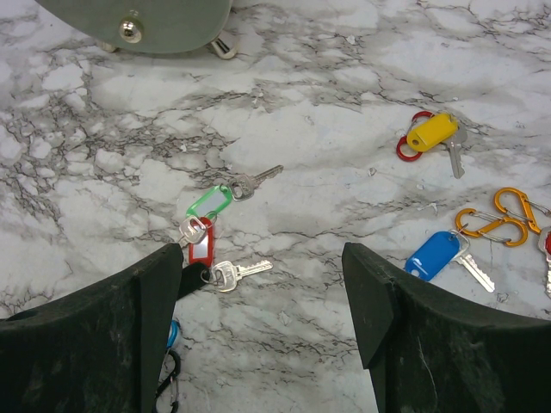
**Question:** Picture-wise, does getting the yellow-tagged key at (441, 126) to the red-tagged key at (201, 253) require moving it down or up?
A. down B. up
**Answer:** A

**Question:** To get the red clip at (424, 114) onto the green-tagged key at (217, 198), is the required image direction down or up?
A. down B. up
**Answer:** A

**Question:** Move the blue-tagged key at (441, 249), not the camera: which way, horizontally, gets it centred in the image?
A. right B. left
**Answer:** B

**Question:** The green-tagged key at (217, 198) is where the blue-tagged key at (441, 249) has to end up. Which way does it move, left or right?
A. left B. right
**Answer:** A

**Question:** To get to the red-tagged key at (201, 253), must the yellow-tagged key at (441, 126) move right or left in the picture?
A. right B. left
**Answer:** B

